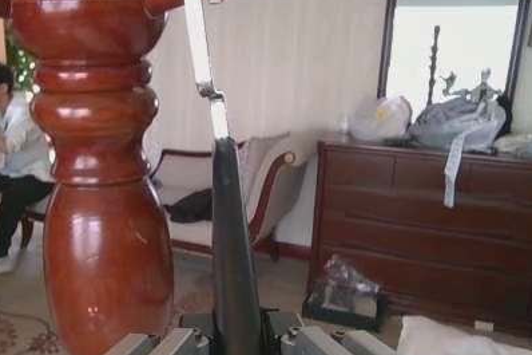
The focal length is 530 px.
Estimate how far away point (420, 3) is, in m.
2.879
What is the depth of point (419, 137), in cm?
277.8
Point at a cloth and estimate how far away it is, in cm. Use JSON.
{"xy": [26, 158], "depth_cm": 336.0}
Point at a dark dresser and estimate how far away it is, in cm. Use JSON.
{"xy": [465, 263], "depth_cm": 269.5}
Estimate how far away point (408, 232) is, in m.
2.773
